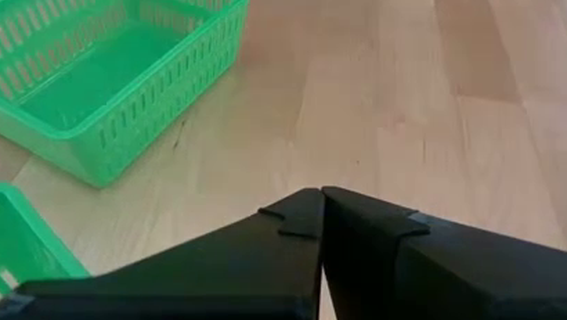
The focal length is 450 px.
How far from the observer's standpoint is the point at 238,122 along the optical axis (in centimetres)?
26.2

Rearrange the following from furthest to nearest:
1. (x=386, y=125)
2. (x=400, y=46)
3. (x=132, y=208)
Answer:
(x=400, y=46) → (x=386, y=125) → (x=132, y=208)

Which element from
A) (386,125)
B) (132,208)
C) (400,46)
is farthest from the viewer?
(400,46)

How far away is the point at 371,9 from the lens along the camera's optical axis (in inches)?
14.16

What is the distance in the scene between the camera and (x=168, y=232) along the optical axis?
0.211 m

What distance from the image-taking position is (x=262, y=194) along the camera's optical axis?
0.229 meters

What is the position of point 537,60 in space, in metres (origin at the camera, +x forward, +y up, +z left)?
(0.323, 0.073, -0.184)

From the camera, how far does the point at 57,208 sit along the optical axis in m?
0.215

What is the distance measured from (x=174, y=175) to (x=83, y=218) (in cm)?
4.8

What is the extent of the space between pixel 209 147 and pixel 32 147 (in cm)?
9.1

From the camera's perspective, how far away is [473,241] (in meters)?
0.063

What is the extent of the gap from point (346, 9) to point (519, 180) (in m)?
0.190

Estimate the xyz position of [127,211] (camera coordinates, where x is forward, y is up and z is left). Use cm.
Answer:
(21.6, -2.5, 7.5)

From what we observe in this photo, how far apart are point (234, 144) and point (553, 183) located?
17.8cm

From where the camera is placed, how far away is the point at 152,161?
23.8cm

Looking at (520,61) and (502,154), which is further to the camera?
(520,61)

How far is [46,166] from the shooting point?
231 mm

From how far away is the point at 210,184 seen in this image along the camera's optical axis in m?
0.231

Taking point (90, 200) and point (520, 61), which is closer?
point (90, 200)

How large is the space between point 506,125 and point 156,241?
0.217 m

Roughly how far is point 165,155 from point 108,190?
0.034 m

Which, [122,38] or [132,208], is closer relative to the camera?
[132,208]

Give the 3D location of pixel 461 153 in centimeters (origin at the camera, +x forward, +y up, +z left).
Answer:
(25.9, 0.4, -10.2)
